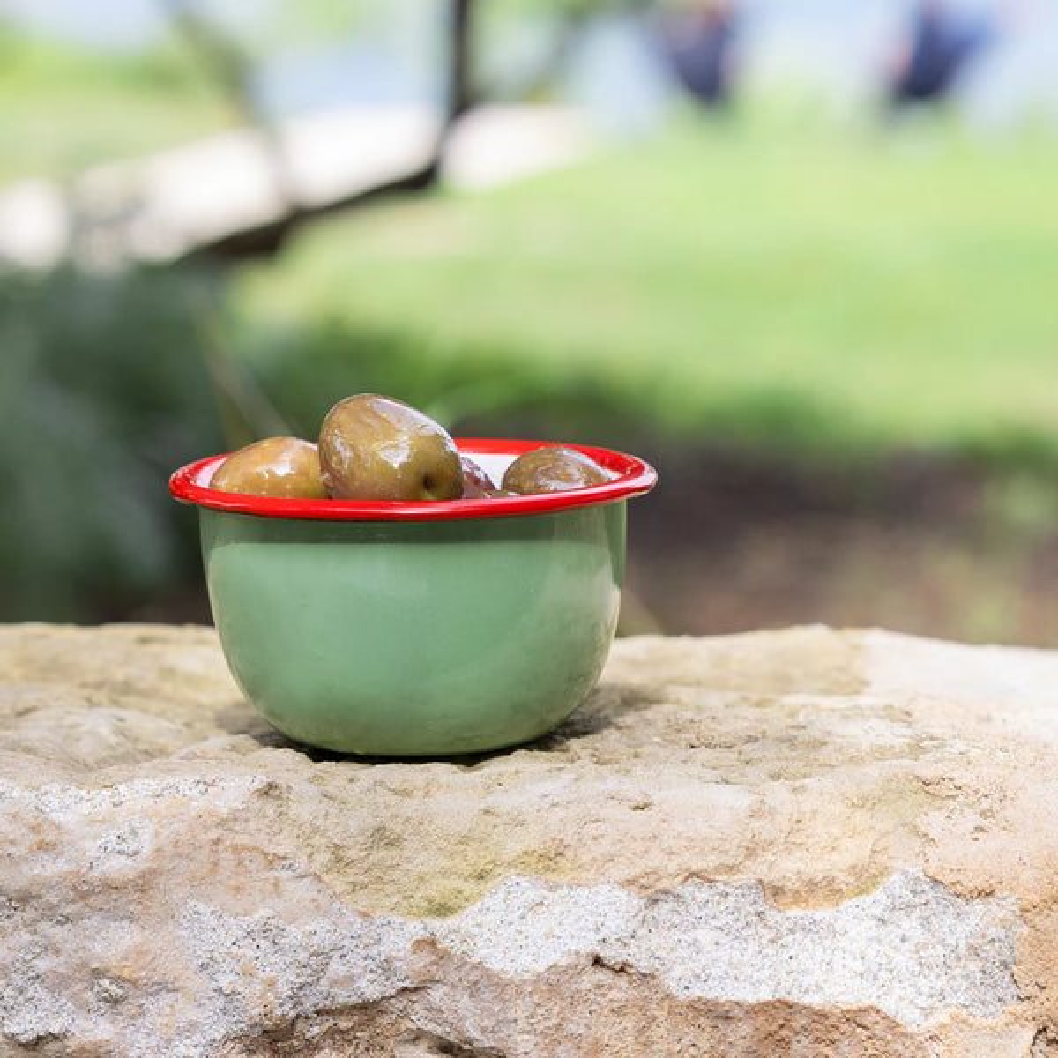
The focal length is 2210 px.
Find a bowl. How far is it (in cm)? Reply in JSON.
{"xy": [417, 605], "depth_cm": 44.6}
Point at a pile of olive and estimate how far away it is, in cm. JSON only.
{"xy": [390, 461], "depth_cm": 44.9}
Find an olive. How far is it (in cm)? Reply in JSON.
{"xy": [387, 452], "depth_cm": 45.0}
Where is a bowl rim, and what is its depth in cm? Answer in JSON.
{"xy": [431, 508], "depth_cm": 43.8}
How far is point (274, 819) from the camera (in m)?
0.43
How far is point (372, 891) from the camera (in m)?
0.43
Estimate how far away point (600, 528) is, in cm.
46.7
